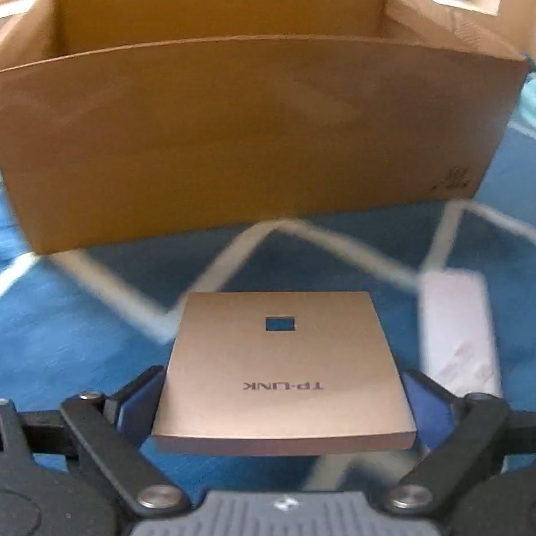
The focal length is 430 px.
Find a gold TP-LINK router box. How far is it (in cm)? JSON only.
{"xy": [267, 373], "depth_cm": 14.3}
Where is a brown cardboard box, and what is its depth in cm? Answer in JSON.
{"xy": [152, 101], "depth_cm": 19.1}
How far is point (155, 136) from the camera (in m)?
0.207
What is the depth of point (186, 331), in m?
0.161
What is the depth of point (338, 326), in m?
0.162
